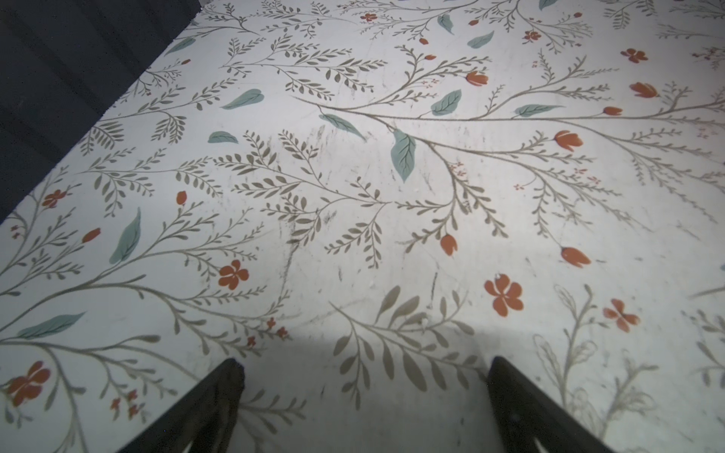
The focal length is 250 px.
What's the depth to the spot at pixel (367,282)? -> approximately 12.0cm
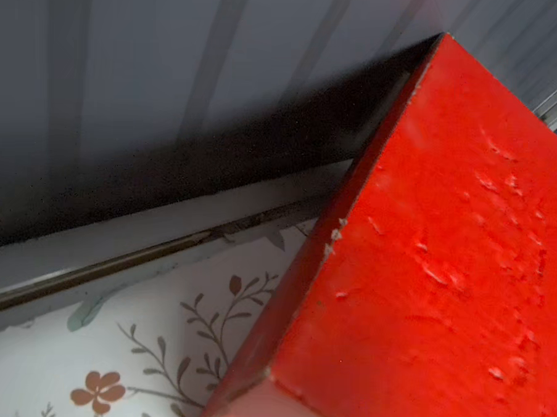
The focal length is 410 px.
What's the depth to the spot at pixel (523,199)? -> approximately 20.7cm
